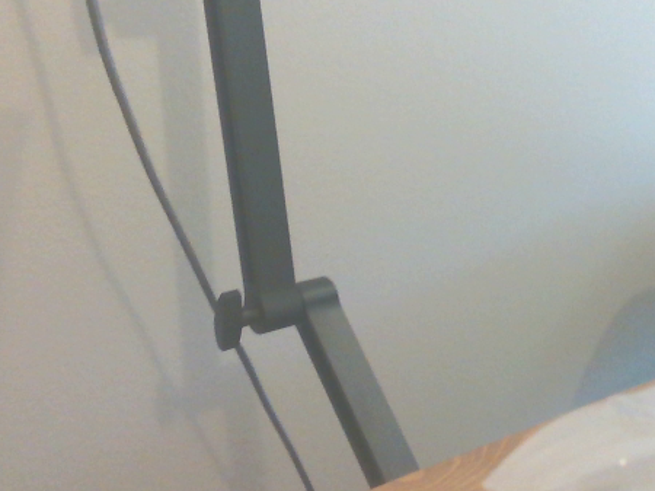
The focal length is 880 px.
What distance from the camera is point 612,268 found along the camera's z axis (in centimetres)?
98.4

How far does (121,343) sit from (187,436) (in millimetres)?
115

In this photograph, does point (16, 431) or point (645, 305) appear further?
point (645, 305)

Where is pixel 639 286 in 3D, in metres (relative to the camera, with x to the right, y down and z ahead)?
(0.368, 0.048, 1.027)

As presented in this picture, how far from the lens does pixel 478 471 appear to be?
0.441 meters

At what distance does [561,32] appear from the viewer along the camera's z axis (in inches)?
31.57

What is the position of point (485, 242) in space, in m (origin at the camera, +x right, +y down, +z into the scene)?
(0.153, -0.003, 0.851)

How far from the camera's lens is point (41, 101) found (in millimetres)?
574

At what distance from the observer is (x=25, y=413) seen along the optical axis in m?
0.651

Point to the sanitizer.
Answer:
(619, 484)

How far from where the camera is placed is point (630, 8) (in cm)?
84.2

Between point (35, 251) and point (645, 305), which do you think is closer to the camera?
point (35, 251)

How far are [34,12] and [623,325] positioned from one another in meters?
0.760

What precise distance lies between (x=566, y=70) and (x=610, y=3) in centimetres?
7.4

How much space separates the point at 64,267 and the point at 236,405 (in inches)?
8.17

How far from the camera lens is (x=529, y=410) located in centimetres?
99.6

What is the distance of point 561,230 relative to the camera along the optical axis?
908 mm

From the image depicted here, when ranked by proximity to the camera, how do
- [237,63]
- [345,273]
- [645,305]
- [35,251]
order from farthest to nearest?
[645,305] → [345,273] → [35,251] → [237,63]
